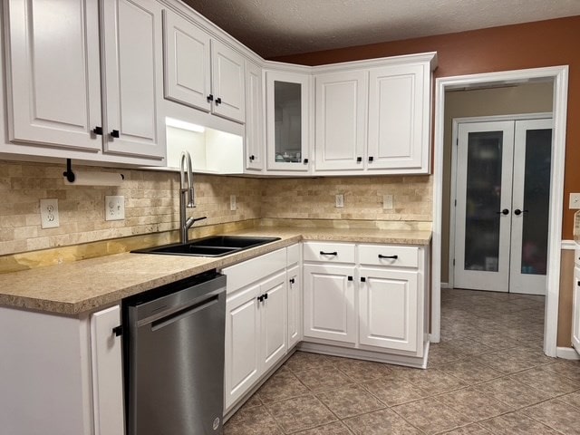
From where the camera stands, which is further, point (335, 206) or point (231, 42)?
point (335, 206)

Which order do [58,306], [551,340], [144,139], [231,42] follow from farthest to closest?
[551,340] > [231,42] > [144,139] > [58,306]

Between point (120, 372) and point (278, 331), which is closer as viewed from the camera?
point (120, 372)

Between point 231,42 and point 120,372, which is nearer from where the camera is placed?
point 120,372

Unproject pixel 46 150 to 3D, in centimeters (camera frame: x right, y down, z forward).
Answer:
(-85, -23, 141)

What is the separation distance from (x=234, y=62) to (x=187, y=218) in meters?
1.04

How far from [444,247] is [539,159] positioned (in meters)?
1.44

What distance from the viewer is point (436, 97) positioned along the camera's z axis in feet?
10.3

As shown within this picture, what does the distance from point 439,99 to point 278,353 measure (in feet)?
7.32

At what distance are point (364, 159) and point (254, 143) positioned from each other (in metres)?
0.85

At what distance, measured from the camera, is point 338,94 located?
3111 mm

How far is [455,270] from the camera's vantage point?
4.96 m

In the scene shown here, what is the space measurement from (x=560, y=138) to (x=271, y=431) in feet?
8.91

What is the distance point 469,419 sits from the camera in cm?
215

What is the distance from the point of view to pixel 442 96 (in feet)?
10.3

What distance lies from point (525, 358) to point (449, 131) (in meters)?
2.83

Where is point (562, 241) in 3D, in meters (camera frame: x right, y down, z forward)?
(1.95, 0.17, 2.90)

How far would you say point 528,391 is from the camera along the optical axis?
8.00ft

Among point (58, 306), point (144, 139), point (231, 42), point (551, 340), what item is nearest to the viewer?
point (58, 306)

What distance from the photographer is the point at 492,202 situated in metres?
4.77

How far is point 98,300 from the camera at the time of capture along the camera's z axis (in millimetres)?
1215

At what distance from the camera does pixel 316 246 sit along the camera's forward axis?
288 cm

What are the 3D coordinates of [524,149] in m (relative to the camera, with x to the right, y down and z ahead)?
(2.66, -0.77, 4.59)
